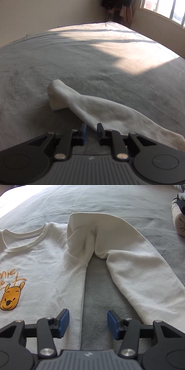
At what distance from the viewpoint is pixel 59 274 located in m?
0.220

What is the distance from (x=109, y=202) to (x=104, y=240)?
8.74 inches

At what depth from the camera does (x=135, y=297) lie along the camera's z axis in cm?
17.0

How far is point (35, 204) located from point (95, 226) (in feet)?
1.529

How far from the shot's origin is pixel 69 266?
22.4 cm

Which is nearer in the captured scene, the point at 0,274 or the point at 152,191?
the point at 0,274

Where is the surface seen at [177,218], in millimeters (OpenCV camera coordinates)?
(180, -124, 231)

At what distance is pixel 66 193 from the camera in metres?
0.559

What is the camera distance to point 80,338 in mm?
152

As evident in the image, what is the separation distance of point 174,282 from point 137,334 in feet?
0.487

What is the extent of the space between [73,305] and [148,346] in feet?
0.350

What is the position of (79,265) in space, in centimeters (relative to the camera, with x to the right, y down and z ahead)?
(-2.1, -1.9, 22.0)

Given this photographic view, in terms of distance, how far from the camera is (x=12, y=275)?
244mm

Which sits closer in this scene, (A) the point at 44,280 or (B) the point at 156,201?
(A) the point at 44,280

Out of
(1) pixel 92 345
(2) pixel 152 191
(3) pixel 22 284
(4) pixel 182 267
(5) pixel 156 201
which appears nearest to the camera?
(1) pixel 92 345

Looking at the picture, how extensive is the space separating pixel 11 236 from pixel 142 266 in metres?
0.341

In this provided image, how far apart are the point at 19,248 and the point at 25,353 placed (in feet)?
0.980

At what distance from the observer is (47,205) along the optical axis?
48.4 cm

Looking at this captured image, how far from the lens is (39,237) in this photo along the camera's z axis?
11.79 inches

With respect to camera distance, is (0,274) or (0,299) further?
(0,274)

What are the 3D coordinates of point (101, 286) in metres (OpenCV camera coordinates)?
(0.013, 0.012, 0.200)

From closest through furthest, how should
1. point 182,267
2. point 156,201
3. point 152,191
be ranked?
point 182,267 < point 156,201 < point 152,191

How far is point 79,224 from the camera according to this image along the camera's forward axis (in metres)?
0.246
